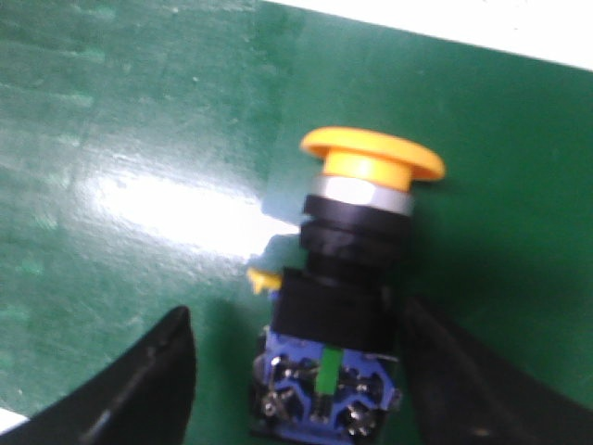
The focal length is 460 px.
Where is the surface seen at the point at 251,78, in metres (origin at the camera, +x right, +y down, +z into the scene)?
(-0.014, -0.044, 0.149)

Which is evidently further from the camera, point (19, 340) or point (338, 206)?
point (19, 340)

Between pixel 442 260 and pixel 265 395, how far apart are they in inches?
2.60

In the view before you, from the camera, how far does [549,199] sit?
138 millimetres

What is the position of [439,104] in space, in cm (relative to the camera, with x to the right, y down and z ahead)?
(4.6, -3.4, 14.3)

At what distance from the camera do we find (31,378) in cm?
14.8

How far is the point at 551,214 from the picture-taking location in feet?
0.453

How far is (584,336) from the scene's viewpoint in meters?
0.135

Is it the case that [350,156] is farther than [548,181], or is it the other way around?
[548,181]

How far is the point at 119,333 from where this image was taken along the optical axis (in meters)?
0.146

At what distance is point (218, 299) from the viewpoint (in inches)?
5.69

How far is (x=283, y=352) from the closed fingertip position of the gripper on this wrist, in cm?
0.7

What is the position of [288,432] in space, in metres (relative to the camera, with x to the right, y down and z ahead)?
(-0.001, 0.055, 0.114)

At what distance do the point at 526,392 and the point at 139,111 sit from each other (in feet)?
0.437

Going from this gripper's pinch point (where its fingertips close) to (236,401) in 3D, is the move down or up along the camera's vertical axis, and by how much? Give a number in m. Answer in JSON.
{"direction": "down", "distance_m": 0.027}

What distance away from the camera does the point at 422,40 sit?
0.145 metres

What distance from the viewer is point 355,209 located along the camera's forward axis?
111 millimetres

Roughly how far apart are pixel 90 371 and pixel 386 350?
96 mm

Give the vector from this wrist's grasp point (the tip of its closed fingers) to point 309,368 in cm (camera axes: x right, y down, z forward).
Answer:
(0.1, 0.6, -0.4)

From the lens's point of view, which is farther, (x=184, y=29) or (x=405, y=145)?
(x=184, y=29)

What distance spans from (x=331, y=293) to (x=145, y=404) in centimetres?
4.7

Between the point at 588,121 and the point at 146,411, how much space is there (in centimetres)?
14.3

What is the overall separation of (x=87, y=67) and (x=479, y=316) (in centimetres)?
14.9

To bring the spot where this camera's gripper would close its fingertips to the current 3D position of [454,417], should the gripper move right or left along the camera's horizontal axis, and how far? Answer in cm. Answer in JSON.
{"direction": "right", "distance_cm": 2.7}

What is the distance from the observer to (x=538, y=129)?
0.140m
